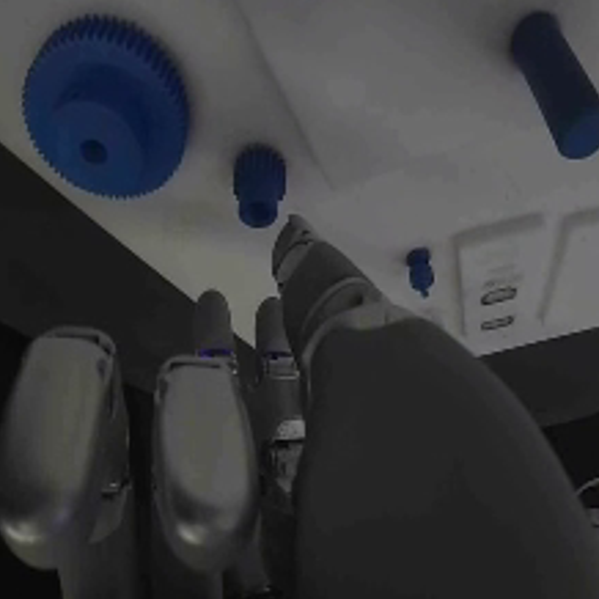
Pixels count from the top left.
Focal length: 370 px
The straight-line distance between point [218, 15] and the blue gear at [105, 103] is 4.1 centimeters.
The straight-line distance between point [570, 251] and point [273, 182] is 17.4 centimeters.
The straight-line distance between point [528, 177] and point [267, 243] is 13.4 centimeters.
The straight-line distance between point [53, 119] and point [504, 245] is 21.0 centimeters.
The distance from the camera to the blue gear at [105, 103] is 10.6 centimeters.
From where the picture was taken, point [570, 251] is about 18.4 centimeters away.
